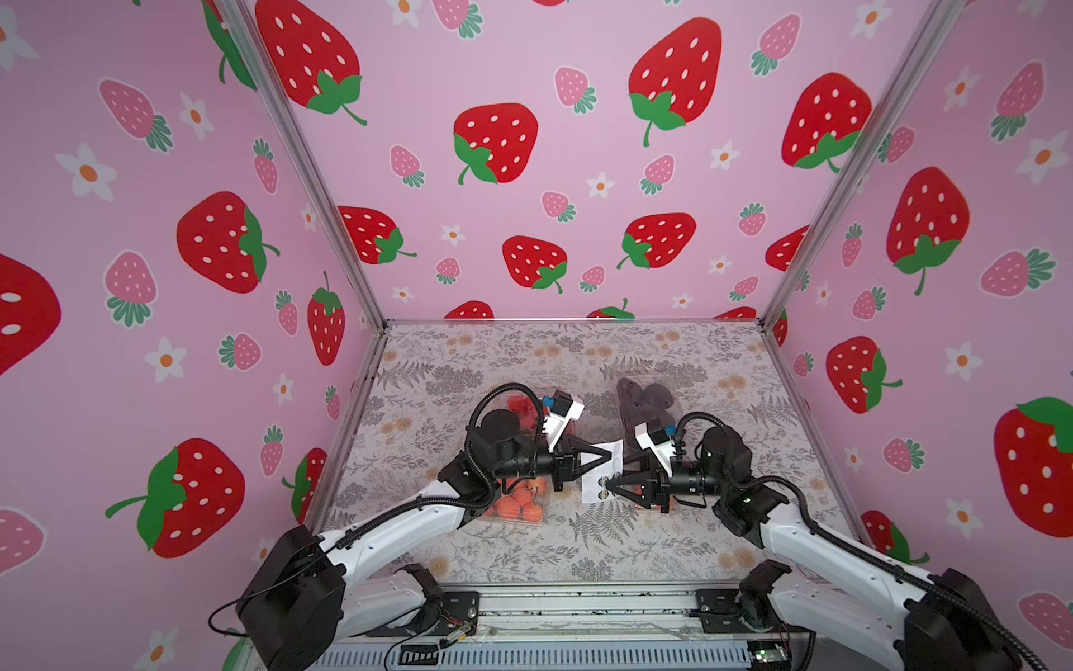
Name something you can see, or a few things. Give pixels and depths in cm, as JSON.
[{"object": "aluminium front rail", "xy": [666, 614], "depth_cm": 76.5}]
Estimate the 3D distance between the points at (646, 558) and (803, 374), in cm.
67.9
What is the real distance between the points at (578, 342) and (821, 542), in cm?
77.8
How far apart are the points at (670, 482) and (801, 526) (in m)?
0.18
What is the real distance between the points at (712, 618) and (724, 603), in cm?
3.7
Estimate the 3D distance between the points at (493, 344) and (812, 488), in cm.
87.0
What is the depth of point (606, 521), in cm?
86.8
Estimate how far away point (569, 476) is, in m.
0.66
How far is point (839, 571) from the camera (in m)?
0.49
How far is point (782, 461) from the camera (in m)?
0.96
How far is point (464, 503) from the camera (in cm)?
57.0
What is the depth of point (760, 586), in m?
0.66
